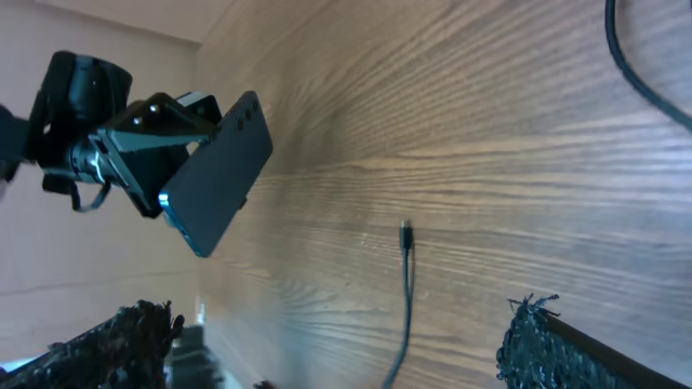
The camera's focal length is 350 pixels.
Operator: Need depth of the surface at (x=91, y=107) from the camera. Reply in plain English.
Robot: The range from the camera to the surface at (x=91, y=107) is 34.6 centimetres.
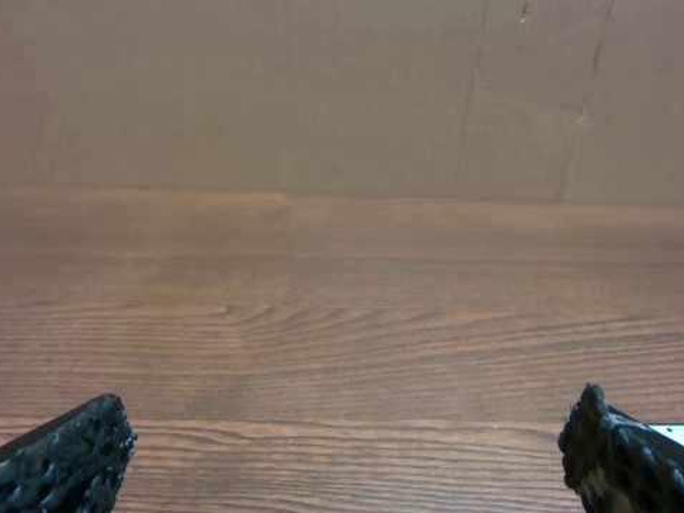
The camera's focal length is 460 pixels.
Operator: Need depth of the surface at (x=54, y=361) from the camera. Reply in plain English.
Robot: The range from the camera to the surface at (x=54, y=361) is 34.0 centimetres.
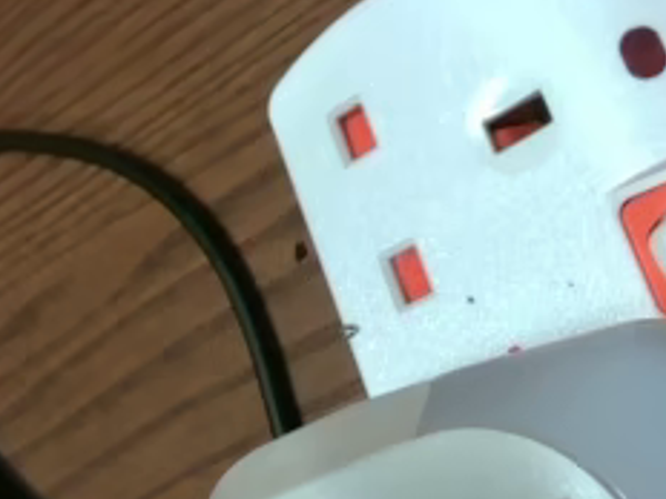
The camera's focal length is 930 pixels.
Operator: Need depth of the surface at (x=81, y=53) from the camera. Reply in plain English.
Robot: The range from the camera to the surface at (x=81, y=53) is 20.3 centimetres.
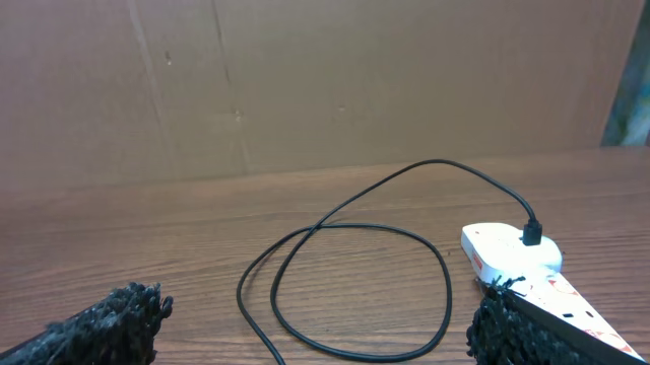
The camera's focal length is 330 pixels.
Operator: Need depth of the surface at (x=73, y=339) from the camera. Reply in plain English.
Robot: The range from the camera to the surface at (x=73, y=339) is 6.2 centimetres.
